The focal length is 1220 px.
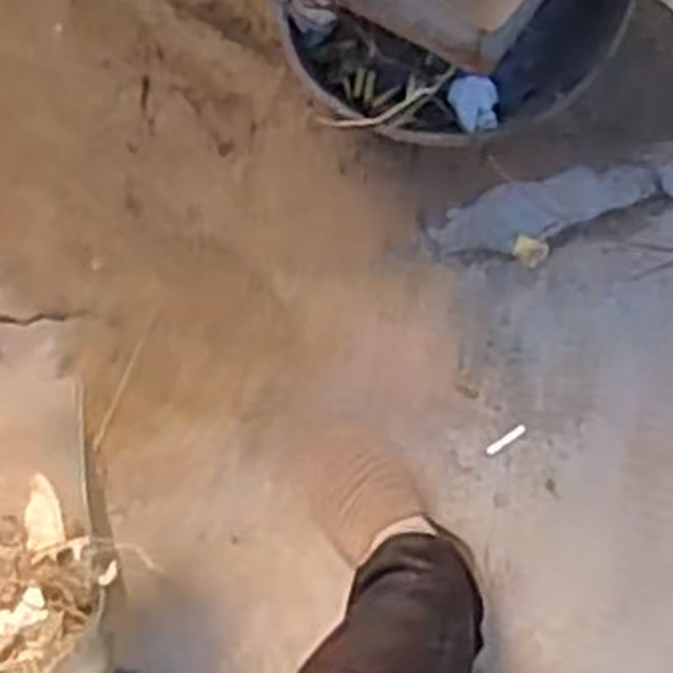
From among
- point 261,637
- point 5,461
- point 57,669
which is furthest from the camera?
point 261,637

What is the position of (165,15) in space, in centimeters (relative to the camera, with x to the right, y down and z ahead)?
(-16.4, -30.8, 115.2)

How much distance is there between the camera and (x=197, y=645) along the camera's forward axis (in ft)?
3.62

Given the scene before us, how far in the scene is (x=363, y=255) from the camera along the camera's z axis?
1131 mm

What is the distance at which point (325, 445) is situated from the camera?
1.12 m

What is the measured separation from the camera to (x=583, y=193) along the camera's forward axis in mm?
1124

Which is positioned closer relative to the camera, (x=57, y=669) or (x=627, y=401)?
(x=57, y=669)

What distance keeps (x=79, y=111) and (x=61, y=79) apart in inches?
1.41

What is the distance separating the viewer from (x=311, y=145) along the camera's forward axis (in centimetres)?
113.5

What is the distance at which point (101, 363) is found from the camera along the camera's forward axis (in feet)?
3.69

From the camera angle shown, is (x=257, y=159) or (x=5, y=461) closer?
(x=5, y=461)

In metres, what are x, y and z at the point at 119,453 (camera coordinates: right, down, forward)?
(-0.194, 0.104, 1.115)

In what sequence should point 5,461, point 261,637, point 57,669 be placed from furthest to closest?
point 261,637, point 5,461, point 57,669

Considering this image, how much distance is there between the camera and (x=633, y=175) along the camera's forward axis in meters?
1.12

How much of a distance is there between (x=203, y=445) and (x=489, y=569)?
281 millimetres

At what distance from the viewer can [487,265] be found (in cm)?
112.4

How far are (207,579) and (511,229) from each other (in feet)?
1.37

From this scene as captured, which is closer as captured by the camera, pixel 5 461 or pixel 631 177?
pixel 5 461

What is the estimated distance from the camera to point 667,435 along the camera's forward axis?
110.1 centimetres

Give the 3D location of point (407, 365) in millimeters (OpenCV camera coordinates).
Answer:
(66, 26, 1124)

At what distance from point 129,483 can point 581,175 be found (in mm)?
502

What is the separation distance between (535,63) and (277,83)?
27.3cm

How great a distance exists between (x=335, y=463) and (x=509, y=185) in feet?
0.99
